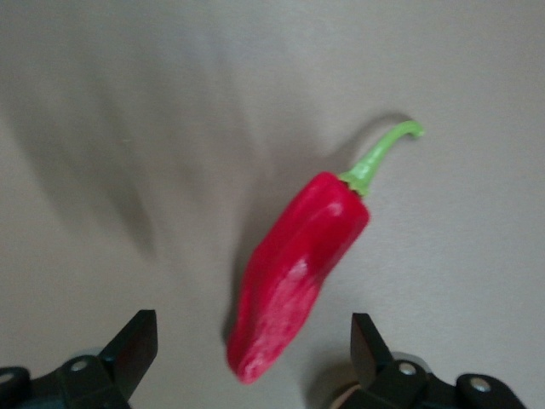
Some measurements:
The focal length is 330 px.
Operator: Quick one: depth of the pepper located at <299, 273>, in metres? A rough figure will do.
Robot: Estimated at 0.16 m.
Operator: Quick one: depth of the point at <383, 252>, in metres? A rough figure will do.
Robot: Estimated at 0.19 m.
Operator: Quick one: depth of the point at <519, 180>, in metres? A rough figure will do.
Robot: Estimated at 0.18 m.
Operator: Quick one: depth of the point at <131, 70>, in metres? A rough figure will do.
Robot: Estimated at 0.16 m.
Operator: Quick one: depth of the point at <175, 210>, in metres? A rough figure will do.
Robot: Estimated at 0.19 m.
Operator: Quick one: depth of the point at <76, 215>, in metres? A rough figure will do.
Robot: Estimated at 0.19 m.
